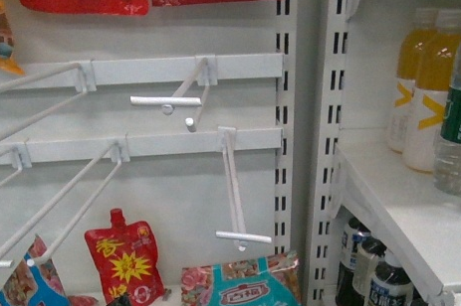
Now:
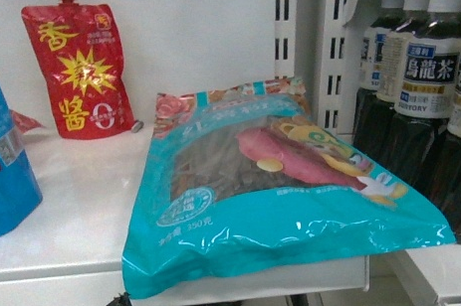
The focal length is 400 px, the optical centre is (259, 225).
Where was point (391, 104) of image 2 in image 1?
[362, 300]
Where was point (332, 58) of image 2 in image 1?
[320, 234]
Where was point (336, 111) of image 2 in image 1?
[323, 269]
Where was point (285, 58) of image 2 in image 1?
[282, 234]
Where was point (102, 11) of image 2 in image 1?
[142, 225]
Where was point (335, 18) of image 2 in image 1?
[322, 209]
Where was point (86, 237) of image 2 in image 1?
out of view
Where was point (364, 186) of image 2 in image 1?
out of view
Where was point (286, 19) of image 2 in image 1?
[283, 209]
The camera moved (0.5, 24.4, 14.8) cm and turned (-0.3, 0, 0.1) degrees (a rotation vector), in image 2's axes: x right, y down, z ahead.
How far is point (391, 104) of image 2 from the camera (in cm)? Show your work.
Match in image 1: (362, 300)
Lens distortion: small
Corrected for the turn = (362, 300) rotated by (0.3, 0, -0.1) degrees = (362, 298)
Parallax in y = 298 - 104 = 194 px
Pixels from centre = 298 - 225 = 73 px
Depth = (focal length * move down - pixels from centre * move ahead) / parallax = (400 * 24.4 - 73 * 14.8) / 194 = (9760 - 1080.4) / 194 = 8679.6 / 194 = 44.7 cm
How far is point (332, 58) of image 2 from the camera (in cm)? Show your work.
Match in image 1: (320, 234)
Lens distortion: small
Corrected for the turn = (320, 234) rotated by (0.3, 0, -0.1) degrees = (320, 232)
Parallax in y = 232 - 58 = 174 px
Pixels from centre = 232 - 225 = 7 px
Depth = (focal length * move down - pixels from centre * move ahead) / parallax = (400 * 24.4 - 7 * 14.8) / 174 = (9760 - 103.6) / 174 = 9656.4 / 174 = 55.5 cm
